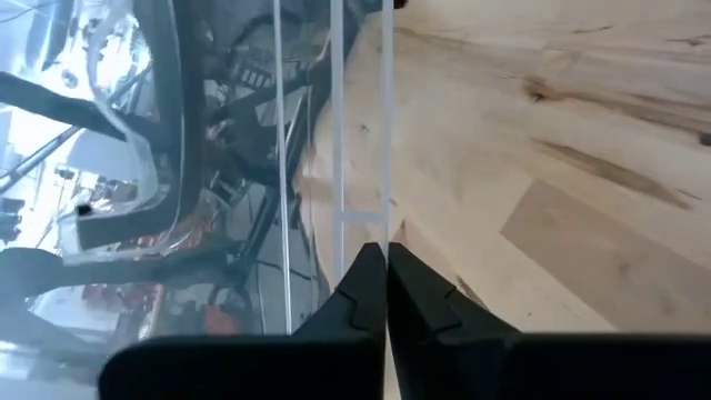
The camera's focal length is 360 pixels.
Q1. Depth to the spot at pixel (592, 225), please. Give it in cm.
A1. 19.8 centimeters

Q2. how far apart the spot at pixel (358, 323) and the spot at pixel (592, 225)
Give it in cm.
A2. 19.0 centimeters

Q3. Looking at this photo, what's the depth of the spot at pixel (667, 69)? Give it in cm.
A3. 18.7 centimeters

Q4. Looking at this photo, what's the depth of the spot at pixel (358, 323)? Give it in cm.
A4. 6.0 centimeters

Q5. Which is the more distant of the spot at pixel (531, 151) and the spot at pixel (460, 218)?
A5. the spot at pixel (460, 218)

